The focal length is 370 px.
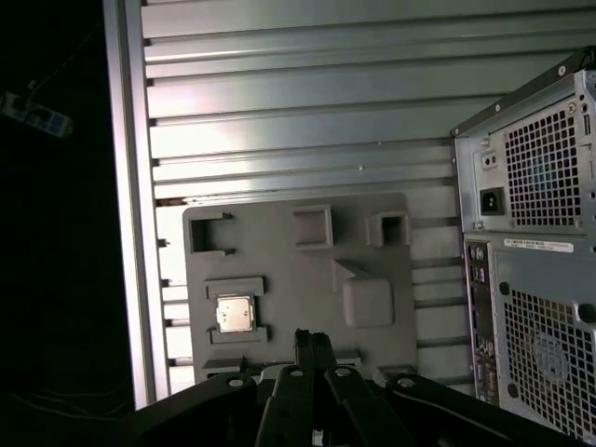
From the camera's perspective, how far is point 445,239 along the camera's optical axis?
36.3 cm

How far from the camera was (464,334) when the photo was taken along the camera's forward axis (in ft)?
1.19

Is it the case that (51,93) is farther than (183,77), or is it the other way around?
(51,93)

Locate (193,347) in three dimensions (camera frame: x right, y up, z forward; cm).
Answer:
(-10.0, -11.4, 35.9)

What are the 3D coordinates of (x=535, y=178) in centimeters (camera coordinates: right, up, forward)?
(17.2, 3.8, 26.4)

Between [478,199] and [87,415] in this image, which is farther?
[87,415]

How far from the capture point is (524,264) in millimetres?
261

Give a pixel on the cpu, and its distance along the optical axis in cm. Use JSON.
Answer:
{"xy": [235, 314], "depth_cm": 34.5}

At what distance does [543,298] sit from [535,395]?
0.08 metres

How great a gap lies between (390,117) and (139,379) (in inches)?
14.14

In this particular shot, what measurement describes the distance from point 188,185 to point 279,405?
1.000ft

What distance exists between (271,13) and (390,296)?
0.990 feet

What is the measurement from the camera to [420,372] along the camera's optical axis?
363 millimetres

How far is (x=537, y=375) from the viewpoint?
256 mm

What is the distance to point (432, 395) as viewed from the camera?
0.329 ft

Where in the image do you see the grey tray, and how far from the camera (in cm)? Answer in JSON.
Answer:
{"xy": [307, 280], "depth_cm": 35.7}

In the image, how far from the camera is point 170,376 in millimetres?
367

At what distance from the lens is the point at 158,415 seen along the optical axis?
3.50 inches
